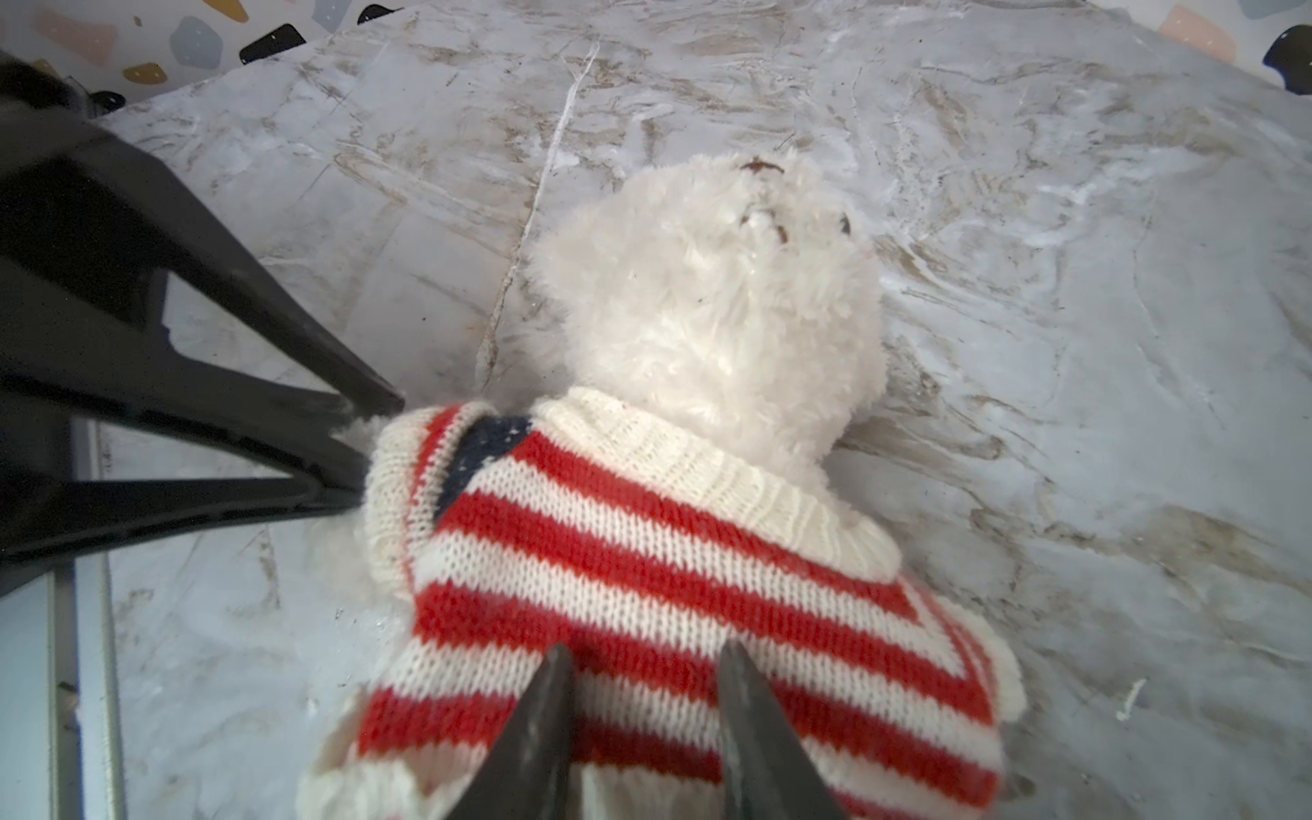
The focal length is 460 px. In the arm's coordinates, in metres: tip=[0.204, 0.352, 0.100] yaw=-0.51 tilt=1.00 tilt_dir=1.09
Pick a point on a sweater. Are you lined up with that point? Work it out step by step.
Sweater: pixel (576, 525)
Going straight down, the gripper lands at: (640, 667)
Gap right in the image ≈ -0.014 m
Gap up in the image ≈ 0.027 m
Image right, in the arm's axes = (cos(yaw), sin(yaw)) = (cos(-0.51), sin(-0.51)) = (0.873, -0.488)
Image up, in the arm's axes = (-sin(yaw), cos(yaw)) = (0.488, 0.873)
Move = gap right · image right + gap up · image up = -0.014 · (0.873, -0.488) + 0.027 · (0.488, 0.873) = (0.001, 0.030) m
Goal = tip + move = (0.204, 0.352) + (0.001, 0.030) = (0.205, 0.382) m
Distance to move = √(0.001² + 0.030²) = 0.030 m
Lined up (within 0.02 m)? 0.030 ≥ 0.02, so no
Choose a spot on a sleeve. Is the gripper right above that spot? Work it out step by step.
Sleeve: pixel (421, 436)
Going straight down, the gripper lands at: (640, 667)
Gap right in the image ≈ -0.055 m
Gap up in the image ≈ 0.049 m
Image right, in the arm's axes = (cos(yaw), sin(yaw)) = (cos(-0.51), sin(-0.51)) = (0.873, -0.488)
Image up, in the arm's axes = (-sin(yaw), cos(yaw)) = (0.488, 0.873)
Move = gap right · image right + gap up · image up = -0.055 · (0.873, -0.488) + 0.049 · (0.488, 0.873) = (-0.024, 0.070) m
Goal = tip + move = (0.204, 0.352) + (-0.024, 0.070) = (0.180, 0.422) m
Distance to move = √((-0.024)² + 0.070²) = 0.074 m
Lined up (within 0.02 m)? 0.074 ≥ 0.02, so no
